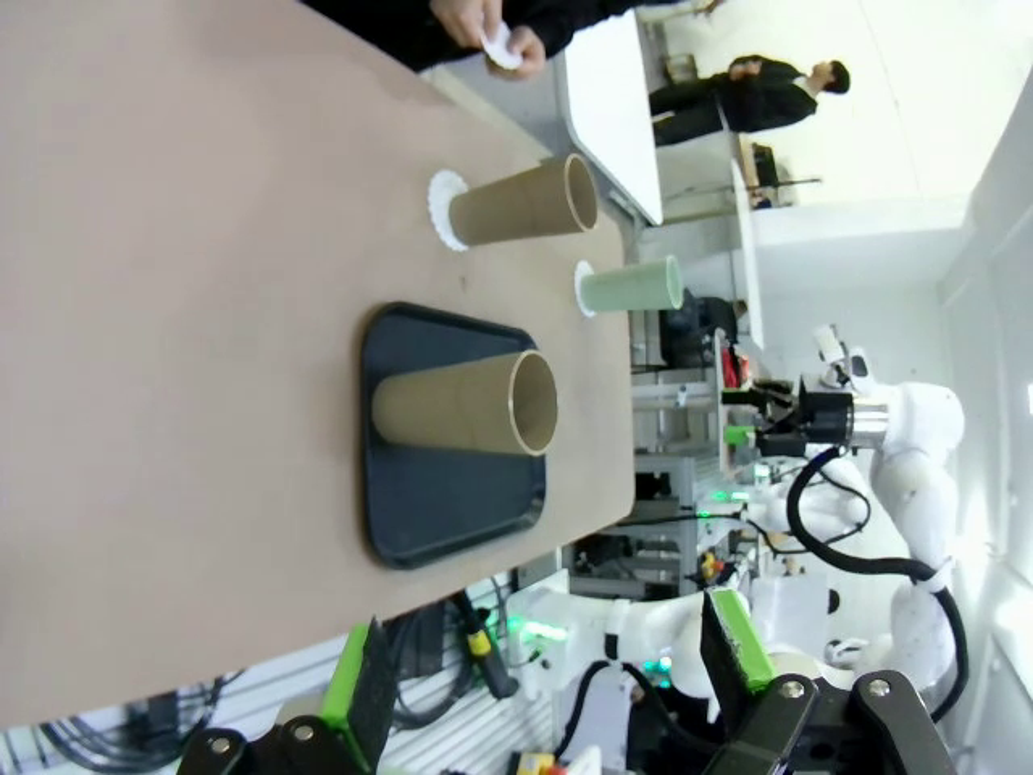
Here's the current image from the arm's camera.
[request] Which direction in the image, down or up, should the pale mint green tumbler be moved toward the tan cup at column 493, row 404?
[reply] down
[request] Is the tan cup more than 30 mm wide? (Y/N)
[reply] Y
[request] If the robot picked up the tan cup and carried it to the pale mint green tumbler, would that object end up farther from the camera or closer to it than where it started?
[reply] farther
